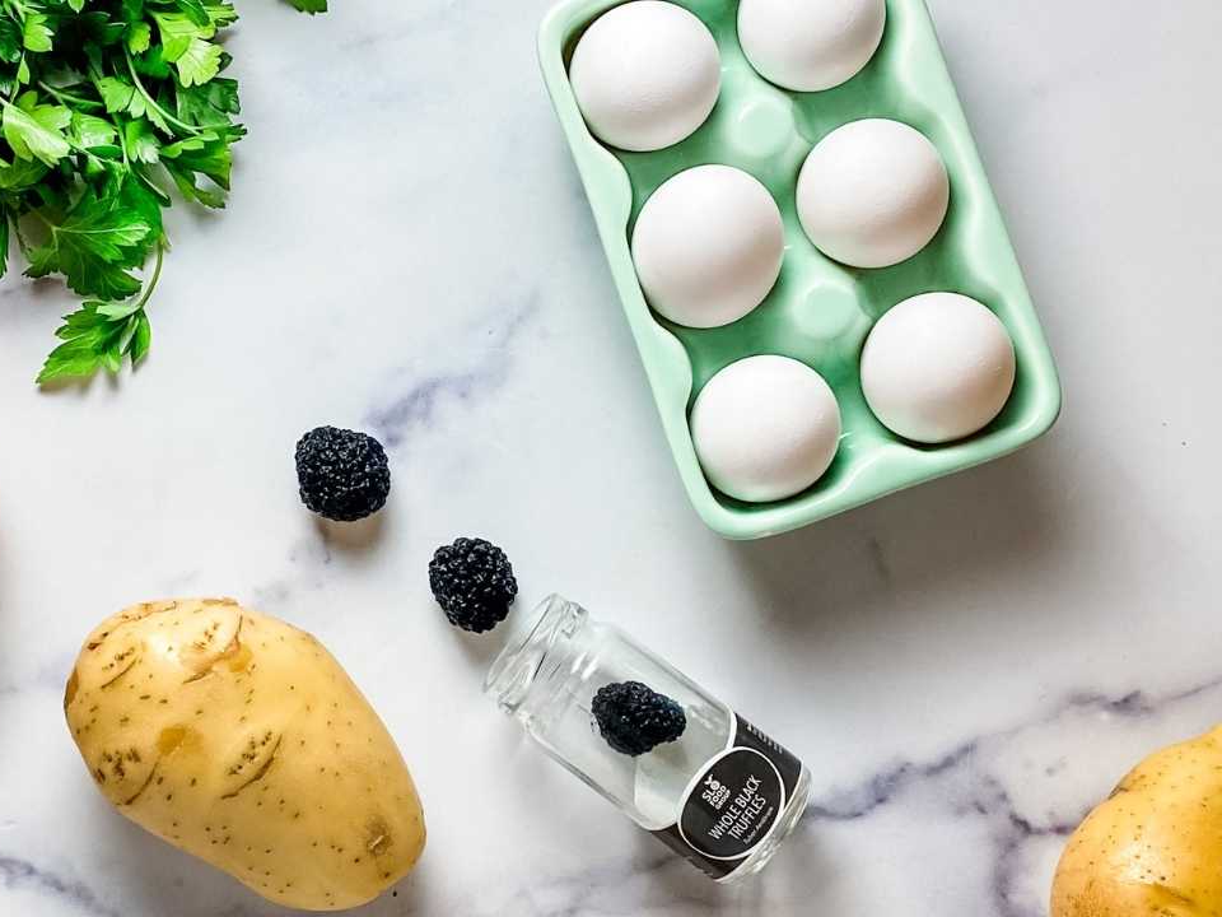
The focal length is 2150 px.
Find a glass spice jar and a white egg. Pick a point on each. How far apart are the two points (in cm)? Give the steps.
Glass spice jar: at (672, 778), depth ≈ 60.6 cm
White egg: at (708, 245), depth ≈ 57.9 cm
Offset in the image plane ≈ 14.8 cm
Depth offset = 60.6 - 57.9 = 2.7 cm
Distance = √(offset in the image plane² + depth offset²) = √(14.8² + 2.7²) = 15.0 cm
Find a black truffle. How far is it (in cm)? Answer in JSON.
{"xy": [635, 717], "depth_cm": 58.5}
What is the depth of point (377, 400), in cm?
63.5
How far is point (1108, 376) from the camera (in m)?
0.626
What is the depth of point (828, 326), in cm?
60.4
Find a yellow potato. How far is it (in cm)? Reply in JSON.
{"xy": [245, 753], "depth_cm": 57.5}
